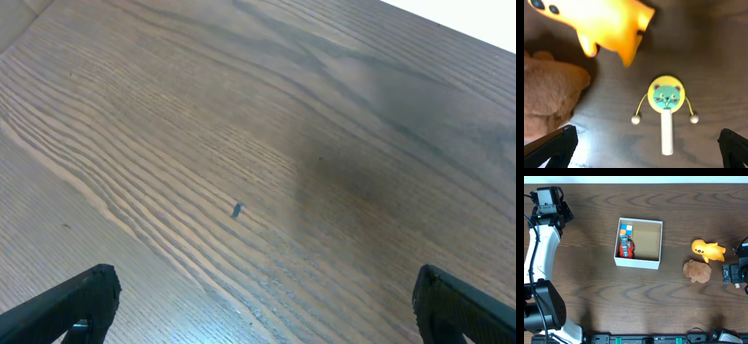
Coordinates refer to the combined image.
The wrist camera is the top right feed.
Input: The yellow toy at [599, 21] — how much sideways and how much up or down to line up?
Output: left: 47 mm and up: 65 mm
Input: how far till the fingertips are even with the yellow toy at [599, 21]
Output: 88 mm
